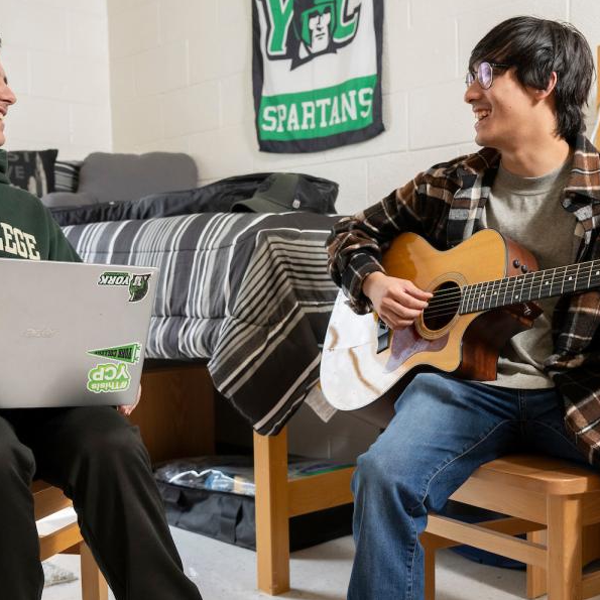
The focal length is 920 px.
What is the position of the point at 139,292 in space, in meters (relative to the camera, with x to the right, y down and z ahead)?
(-0.22, -0.01, 1.28)

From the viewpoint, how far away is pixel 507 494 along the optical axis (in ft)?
4.50

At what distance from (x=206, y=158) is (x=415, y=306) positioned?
2194 mm

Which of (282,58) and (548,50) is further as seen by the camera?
(282,58)

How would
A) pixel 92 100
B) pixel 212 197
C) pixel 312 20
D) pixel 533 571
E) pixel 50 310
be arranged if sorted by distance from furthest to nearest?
pixel 92 100 > pixel 312 20 > pixel 212 197 > pixel 533 571 > pixel 50 310

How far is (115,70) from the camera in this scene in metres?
4.05

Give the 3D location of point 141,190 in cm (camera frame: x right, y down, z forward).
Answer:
(-58, -40, 347)

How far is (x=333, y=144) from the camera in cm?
303

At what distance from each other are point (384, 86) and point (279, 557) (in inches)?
60.1

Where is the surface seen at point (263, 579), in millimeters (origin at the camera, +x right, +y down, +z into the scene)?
(-80, 610, 1996)

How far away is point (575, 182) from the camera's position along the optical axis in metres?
1.43

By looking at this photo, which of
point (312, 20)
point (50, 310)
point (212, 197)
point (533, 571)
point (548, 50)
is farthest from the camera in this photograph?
point (312, 20)

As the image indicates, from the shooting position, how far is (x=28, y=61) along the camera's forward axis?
3844mm

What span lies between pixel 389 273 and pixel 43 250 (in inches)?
23.3

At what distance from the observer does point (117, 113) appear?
13.3 feet

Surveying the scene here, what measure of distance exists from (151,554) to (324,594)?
806mm

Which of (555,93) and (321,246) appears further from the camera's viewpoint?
(321,246)

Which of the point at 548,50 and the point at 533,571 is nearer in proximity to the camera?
the point at 548,50

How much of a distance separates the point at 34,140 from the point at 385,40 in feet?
5.47

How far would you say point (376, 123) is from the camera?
9.44 ft

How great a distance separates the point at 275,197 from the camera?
242cm

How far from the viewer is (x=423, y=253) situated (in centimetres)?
161
